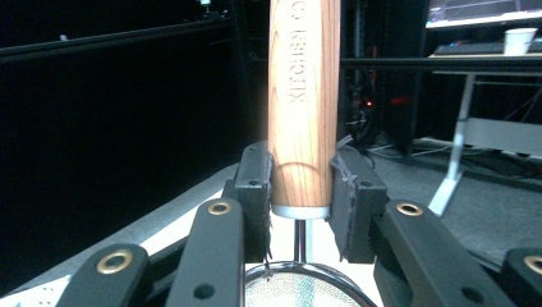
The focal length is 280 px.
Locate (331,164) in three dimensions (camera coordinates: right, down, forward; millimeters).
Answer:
(21, 4, 95)

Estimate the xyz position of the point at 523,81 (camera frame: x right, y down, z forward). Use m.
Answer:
(1.195, -0.340, 1.305)

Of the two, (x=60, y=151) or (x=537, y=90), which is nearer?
(x=60, y=151)

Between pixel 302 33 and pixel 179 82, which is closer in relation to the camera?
pixel 302 33

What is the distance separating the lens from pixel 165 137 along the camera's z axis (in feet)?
4.71

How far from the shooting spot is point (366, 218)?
0.250ft

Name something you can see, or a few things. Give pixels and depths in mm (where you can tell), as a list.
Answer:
- round mesh strainer bowl [301, 288]
- wooden handle [303, 101]: 92 mm

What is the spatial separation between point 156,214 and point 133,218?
13.8cm

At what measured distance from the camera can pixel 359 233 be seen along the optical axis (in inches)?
3.05

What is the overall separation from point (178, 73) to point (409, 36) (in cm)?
121.7

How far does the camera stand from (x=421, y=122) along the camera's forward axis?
1.90 meters

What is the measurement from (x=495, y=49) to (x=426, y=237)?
1.27 meters

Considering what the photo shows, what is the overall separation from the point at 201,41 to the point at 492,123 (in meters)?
1.47

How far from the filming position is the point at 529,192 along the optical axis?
1.35m

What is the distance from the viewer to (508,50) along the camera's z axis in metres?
0.90

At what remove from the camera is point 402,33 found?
150.9cm

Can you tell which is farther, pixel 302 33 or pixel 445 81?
pixel 445 81

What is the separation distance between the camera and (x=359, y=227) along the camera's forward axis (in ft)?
0.25
